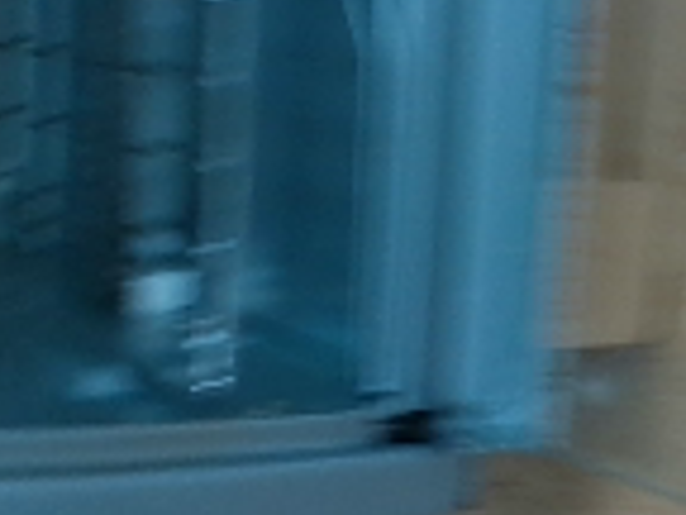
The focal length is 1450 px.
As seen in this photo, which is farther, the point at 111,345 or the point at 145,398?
the point at 111,345

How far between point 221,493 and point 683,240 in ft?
0.47

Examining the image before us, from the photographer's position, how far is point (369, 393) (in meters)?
0.35

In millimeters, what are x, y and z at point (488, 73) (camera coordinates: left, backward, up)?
(-33, -331, 42)

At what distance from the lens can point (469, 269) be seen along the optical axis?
339mm

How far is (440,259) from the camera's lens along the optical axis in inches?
13.37

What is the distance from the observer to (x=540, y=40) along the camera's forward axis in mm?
324

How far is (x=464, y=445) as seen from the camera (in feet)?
1.12

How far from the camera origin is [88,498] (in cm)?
29.7

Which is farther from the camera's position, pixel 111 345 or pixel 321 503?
pixel 111 345

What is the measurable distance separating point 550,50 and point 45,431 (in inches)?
5.31

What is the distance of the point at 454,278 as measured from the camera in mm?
341

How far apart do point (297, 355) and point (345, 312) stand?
0.73 inches

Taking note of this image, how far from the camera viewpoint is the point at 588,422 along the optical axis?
0.41 m

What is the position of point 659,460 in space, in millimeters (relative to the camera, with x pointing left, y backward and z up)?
(-85, -389, -55)

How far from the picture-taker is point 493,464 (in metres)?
0.44

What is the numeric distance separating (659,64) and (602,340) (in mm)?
73

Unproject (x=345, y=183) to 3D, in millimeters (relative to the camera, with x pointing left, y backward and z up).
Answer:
(-1, -357, 18)

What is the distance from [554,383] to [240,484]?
0.247 feet

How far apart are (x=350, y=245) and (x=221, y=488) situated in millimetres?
75
